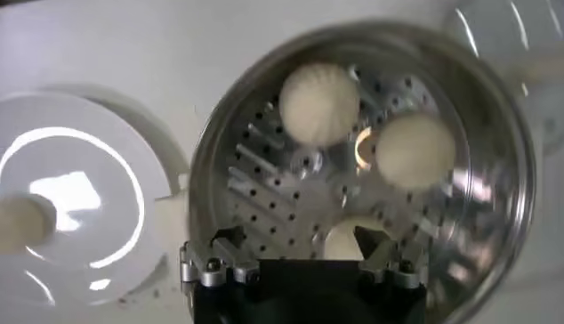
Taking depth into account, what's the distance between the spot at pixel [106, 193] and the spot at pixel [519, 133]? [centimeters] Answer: About 50.9 centimeters
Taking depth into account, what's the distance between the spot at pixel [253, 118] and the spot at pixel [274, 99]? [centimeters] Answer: About 2.8 centimeters
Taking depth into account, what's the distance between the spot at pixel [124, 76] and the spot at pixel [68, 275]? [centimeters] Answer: About 32.4 centimeters
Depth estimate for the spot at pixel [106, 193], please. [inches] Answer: About 17.2 inches
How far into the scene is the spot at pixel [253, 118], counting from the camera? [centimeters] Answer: About 29.1 centimeters
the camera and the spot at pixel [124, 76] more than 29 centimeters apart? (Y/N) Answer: Y
